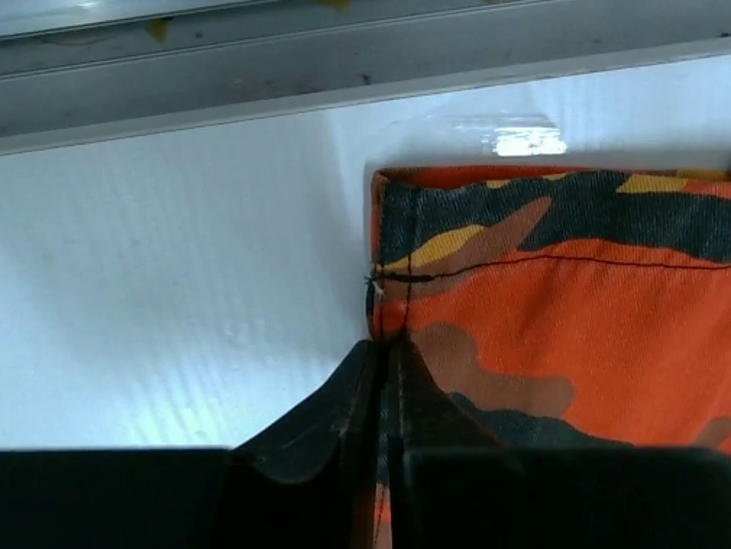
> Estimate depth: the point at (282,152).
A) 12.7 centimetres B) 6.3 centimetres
A
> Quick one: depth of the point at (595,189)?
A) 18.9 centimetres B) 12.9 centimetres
B
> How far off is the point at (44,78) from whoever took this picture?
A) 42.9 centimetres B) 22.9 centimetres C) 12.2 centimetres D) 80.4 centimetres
C
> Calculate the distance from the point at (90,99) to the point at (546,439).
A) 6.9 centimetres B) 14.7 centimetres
B
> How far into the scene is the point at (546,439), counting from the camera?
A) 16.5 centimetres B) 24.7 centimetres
A
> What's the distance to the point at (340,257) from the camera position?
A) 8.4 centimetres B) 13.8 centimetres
B
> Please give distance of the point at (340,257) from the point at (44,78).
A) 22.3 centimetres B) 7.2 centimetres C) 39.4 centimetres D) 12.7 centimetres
B
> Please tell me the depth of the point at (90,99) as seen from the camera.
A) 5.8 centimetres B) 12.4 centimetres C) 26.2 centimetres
B
